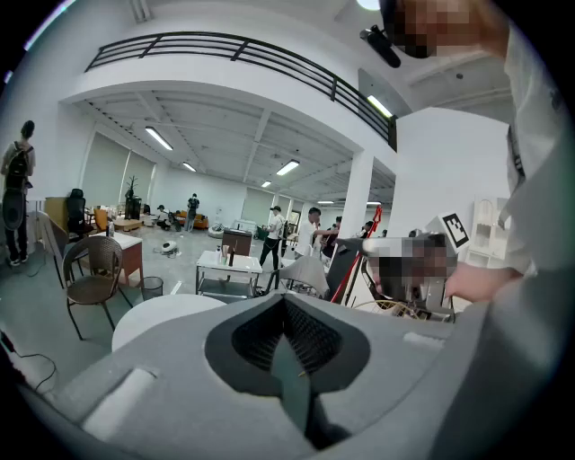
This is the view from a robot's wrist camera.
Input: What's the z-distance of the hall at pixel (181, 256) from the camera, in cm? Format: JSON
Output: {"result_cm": 269.1}
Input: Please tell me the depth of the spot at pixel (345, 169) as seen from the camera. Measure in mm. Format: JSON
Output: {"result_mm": 2729}
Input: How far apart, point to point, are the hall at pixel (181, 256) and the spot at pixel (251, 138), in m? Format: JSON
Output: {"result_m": 3.035}
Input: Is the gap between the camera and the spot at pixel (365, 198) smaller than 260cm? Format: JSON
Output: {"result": true}
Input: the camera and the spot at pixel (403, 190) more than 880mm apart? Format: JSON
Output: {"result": true}
